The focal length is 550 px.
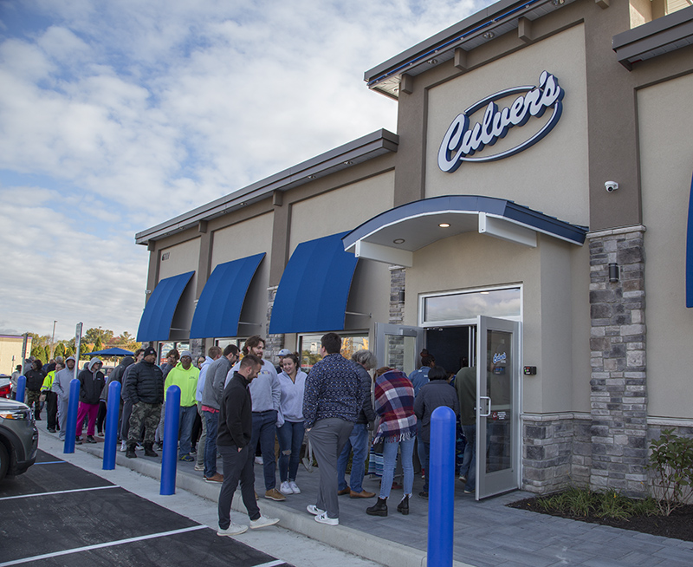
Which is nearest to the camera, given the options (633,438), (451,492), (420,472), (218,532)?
(451,492)

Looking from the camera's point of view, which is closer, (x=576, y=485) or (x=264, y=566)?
(x=264, y=566)

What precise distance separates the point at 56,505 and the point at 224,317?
965 cm

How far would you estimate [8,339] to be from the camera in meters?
61.5

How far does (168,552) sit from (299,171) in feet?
35.9

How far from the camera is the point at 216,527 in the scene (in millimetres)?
6184

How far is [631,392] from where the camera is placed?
7.82 metres

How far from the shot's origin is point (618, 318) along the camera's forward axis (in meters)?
8.10

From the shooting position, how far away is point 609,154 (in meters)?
8.58

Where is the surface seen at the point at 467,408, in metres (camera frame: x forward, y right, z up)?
(8.30, 1.82, -1.89)

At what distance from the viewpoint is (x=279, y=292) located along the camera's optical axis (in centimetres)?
1440

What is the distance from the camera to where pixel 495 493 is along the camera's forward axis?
7664 millimetres

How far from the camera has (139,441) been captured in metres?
10.8

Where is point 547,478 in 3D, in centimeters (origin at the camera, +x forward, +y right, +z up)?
(796, 291, -281)

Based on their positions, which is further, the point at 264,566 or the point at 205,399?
the point at 205,399

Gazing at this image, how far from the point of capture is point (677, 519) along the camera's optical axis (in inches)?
262

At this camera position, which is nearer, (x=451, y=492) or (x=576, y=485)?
(x=451, y=492)

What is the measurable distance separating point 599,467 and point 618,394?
1079 mm

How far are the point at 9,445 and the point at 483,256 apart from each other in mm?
7606

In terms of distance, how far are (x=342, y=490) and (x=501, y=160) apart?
21.1 feet

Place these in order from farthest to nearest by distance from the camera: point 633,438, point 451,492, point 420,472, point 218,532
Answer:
point 420,472 > point 633,438 > point 218,532 > point 451,492

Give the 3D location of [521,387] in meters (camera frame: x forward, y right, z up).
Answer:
(8.30, 2.65, -1.56)

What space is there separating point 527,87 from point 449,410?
7381mm
